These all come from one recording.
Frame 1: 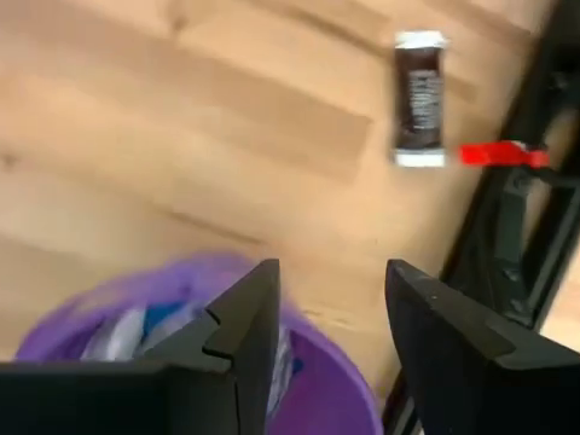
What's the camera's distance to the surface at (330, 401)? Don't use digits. One hundred ninety-nine millimetres
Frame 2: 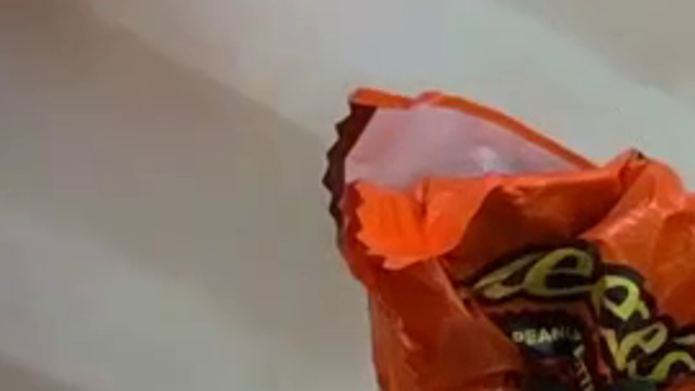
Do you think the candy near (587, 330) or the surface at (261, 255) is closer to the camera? The candy near (587, 330)
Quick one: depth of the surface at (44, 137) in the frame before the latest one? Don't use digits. Two hundred twenty-two millimetres
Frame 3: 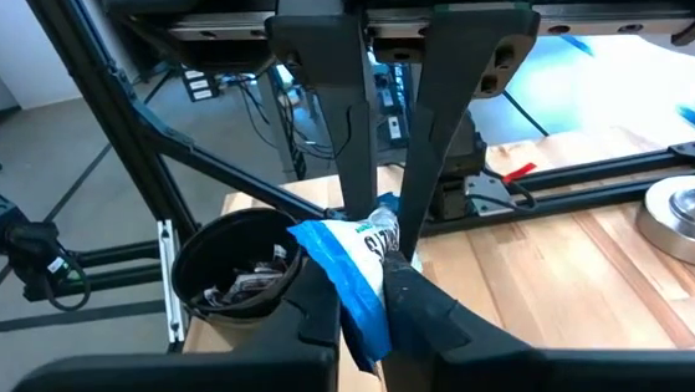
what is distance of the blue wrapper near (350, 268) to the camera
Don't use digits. Eighty-six millimetres
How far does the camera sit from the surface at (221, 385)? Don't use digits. Thirty-five millimetres
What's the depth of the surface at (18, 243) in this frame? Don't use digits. Five hundred forty-three millimetres
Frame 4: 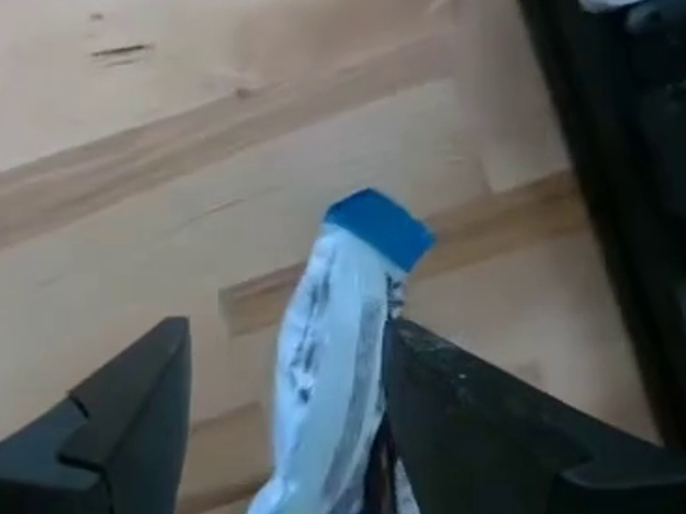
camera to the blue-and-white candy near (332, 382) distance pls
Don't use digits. One hundred twenty-nine millimetres
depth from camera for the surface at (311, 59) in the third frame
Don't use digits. One hundred twenty-three millimetres
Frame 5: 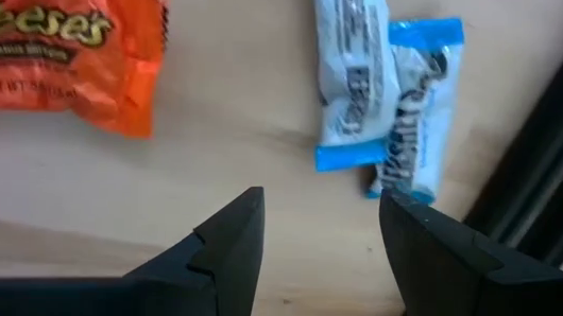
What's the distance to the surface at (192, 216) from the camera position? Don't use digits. One hundred sixty-three millimetres
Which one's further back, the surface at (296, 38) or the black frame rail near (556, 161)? The black frame rail near (556, 161)
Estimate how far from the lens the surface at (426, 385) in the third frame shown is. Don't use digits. Sixty-one millimetres
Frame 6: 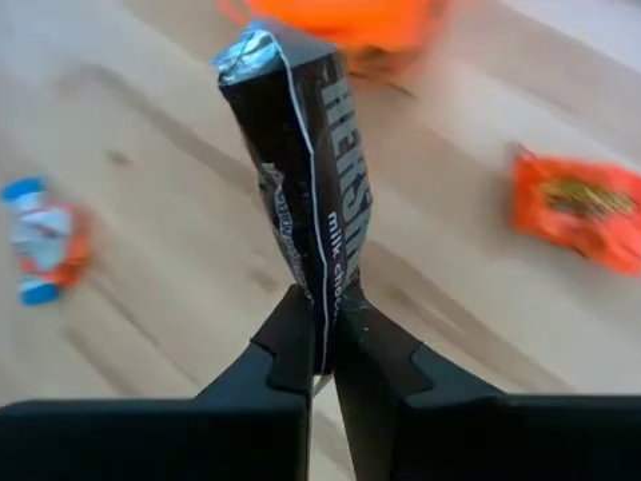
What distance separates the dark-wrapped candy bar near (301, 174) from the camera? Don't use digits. Seventy-six millimetres
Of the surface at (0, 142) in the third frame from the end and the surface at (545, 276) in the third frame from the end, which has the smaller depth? The surface at (0, 142) in the third frame from the end
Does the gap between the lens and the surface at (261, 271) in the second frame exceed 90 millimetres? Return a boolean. True
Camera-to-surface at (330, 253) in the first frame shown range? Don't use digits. Two hundred fifty-four millimetres
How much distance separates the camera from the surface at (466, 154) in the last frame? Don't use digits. Two hundred sixty-two millimetres
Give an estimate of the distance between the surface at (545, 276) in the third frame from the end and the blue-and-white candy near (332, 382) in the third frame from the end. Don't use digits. Sixty-five millimetres
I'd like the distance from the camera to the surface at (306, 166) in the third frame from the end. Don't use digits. One hundred forty-eight millimetres
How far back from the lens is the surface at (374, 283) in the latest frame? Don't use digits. Two hundred sixty-five millimetres
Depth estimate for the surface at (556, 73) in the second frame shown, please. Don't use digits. One hundred seventy-seven millimetres
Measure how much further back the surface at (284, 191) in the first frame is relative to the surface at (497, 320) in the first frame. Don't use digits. One hundred seventy-four millimetres
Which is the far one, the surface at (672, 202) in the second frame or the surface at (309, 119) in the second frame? The surface at (309, 119) in the second frame
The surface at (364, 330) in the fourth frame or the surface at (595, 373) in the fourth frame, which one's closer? The surface at (364, 330) in the fourth frame
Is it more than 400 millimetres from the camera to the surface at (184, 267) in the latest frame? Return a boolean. False
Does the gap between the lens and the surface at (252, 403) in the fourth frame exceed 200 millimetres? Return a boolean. False
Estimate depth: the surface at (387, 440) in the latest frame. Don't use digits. Sixty-three millimetres
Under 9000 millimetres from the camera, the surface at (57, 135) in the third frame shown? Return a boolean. True
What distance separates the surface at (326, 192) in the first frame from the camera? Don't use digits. Two hundred forty-five millimetres
